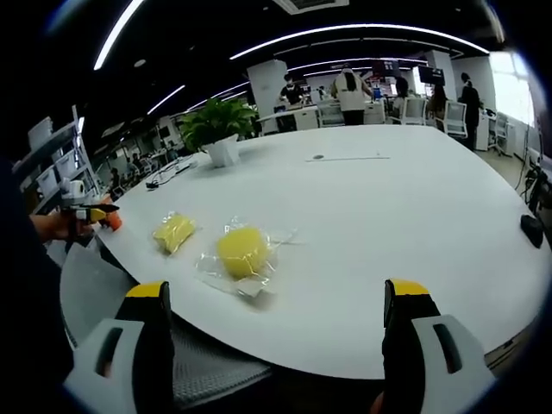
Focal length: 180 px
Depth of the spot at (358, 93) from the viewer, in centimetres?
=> Around 208.0 centimetres
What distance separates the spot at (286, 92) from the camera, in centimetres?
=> Around 353.6 centimetres
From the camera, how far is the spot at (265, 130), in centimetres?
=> Around 429.1 centimetres
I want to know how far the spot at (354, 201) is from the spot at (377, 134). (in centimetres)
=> Around 58.2 centimetres
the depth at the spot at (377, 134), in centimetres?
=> Around 72.4 centimetres
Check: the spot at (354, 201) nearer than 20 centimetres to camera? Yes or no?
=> No
